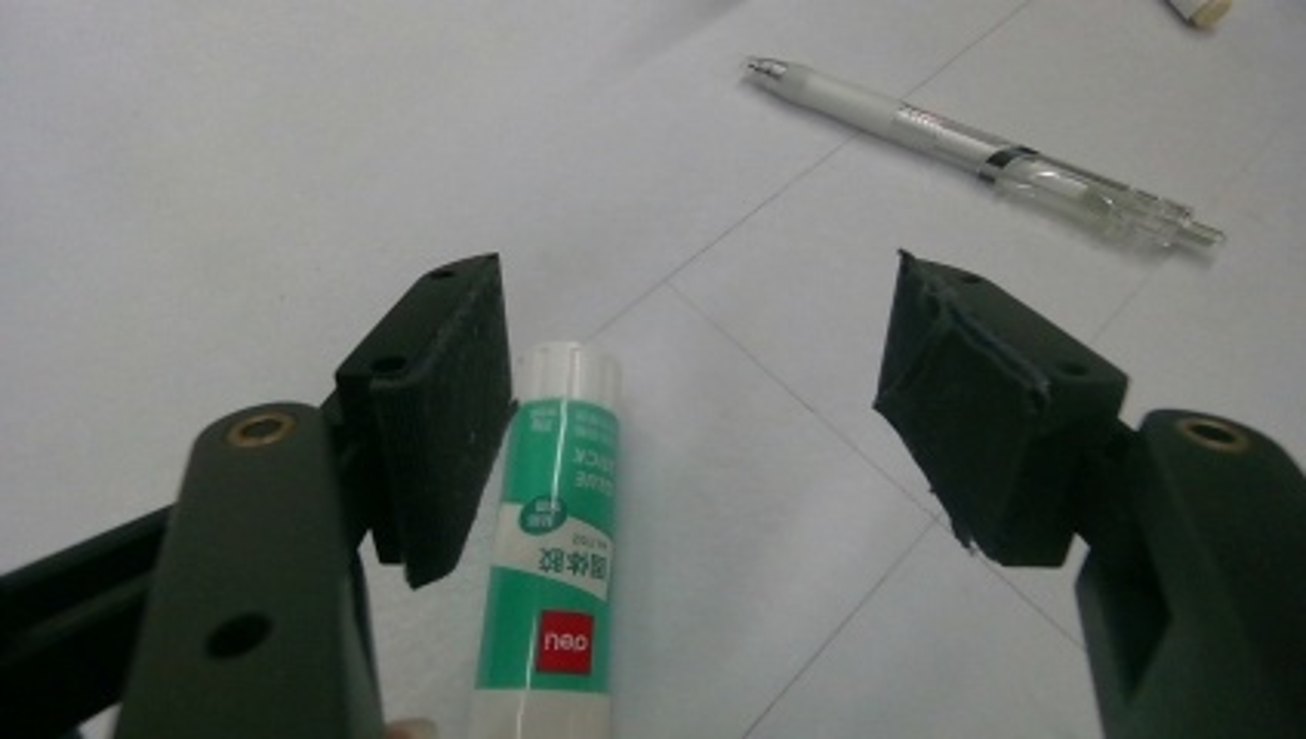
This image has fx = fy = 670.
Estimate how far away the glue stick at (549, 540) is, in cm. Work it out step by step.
Real size ≈ 2.3 cm
Edge pixels: (497, 539), (614, 543)
Size in the image = sqrt((614 - 497)^2 + (543 - 539)^2) = 117 px
Distance from the camera = focal length * real size / size in the image = 670 * 2.3 / 117 = 13.2 cm
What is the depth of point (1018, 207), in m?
0.20
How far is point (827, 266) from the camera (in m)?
0.19
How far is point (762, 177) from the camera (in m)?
0.21
